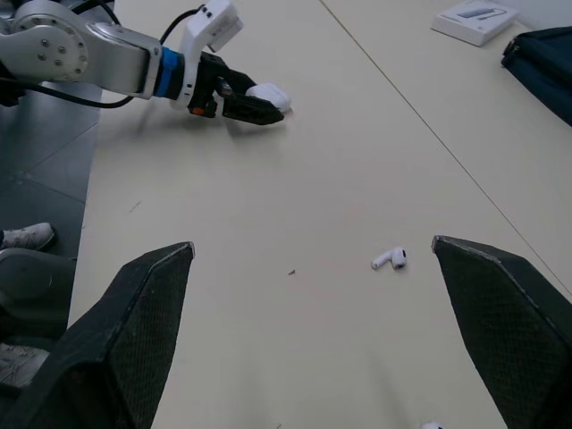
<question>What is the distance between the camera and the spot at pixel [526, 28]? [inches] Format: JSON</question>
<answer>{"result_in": 25.2}</answer>
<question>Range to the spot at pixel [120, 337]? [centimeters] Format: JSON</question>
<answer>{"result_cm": 6.0}</answer>
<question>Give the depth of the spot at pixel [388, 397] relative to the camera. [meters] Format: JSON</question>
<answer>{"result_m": 0.223}</answer>
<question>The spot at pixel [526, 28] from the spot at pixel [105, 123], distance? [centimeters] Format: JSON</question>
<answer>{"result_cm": 73.8}</answer>
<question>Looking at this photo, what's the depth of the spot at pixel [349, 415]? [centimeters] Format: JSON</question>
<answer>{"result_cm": 21.4}</answer>
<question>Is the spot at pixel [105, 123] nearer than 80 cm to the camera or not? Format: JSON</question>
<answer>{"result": true}</answer>
